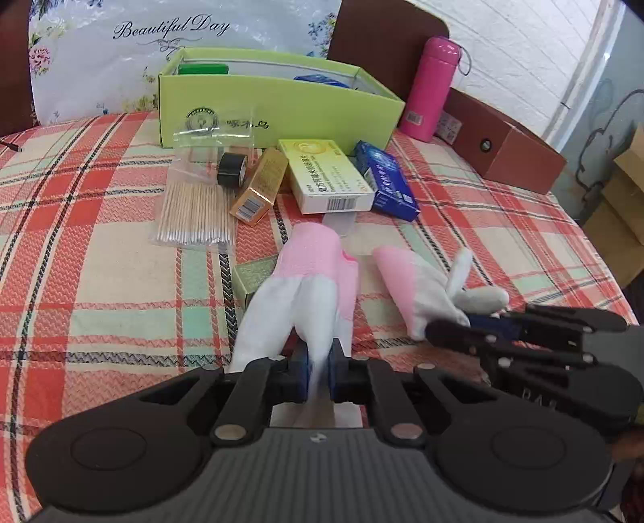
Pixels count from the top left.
State which way the pink bottle must move sideways for it to be horizontally centred in the photo.
(a) left
(b) right

(a)

which direction does the open green box at (278, 105) need to be dragged to reach the blue box at (386, 181), right or left?
(a) right
(b) left

(a)

Which vertical direction in the image is the small gold box at (253, 277) from the open green box at (278, 105)? Pick up or down.
(a) up
(b) down

(b)

Is the pink bottle farther from or closer to the camera than the slim gold carton at (259, 186)? State which.
(a) closer
(b) farther

(b)

which direction does the brown box at (507, 145) need to be dragged to reach the slim gold carton at (259, 186), right or left?
(a) right
(b) left

(b)

